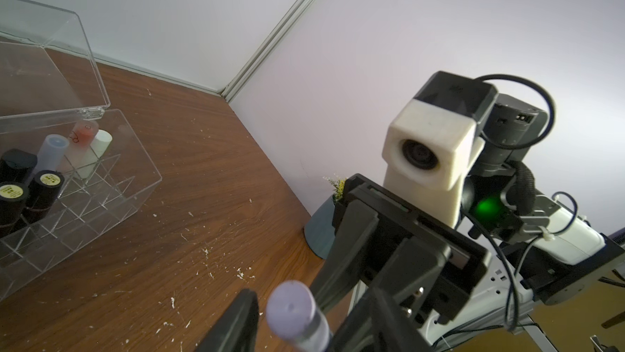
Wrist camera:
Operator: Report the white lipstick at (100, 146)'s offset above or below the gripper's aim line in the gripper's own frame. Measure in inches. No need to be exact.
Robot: 1 inch down
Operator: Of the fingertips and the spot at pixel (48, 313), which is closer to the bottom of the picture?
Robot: The spot at pixel (48, 313)
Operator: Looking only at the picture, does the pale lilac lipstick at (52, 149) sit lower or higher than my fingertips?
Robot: Higher
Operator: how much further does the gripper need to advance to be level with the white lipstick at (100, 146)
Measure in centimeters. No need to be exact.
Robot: About 19 centimeters
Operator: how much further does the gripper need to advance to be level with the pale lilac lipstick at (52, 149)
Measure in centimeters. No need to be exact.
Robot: About 14 centimeters
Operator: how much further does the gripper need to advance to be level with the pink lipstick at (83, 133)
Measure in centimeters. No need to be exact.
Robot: About 17 centimeters
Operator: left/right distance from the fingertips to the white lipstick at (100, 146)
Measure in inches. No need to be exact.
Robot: 10 inches to the left
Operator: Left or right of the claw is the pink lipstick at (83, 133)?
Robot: Left
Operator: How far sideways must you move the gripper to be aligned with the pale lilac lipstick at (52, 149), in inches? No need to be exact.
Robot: 10 inches to the left
